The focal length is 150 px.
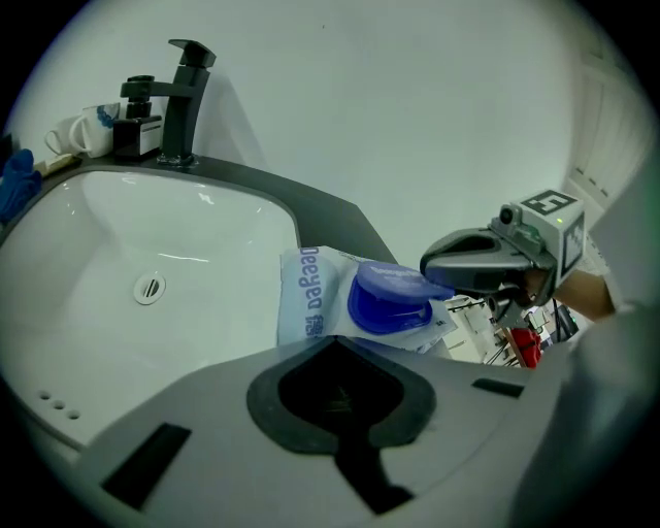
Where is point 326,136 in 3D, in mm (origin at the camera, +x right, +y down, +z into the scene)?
(-10, -248, 255)

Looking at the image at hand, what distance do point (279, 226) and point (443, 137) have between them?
0.464 m

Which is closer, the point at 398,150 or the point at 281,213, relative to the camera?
the point at 281,213

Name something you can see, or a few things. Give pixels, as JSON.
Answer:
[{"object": "round blue lid", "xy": [388, 298]}]

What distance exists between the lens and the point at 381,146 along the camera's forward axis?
29.1cm

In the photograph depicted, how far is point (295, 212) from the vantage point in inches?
8.96

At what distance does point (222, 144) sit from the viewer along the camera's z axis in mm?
211

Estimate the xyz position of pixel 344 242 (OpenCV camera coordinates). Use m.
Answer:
(0.020, -0.031, 0.233)

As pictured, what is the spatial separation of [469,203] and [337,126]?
62.7 cm

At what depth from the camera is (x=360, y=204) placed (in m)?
0.397

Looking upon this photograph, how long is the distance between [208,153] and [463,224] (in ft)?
3.111

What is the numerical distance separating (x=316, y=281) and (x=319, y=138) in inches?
11.57

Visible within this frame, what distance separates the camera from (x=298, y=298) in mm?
104

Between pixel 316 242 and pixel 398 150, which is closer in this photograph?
pixel 316 242

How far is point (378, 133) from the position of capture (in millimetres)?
268

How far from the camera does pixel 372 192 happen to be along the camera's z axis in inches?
14.91

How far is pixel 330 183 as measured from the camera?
1.097ft

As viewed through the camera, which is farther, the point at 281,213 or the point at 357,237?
the point at 357,237
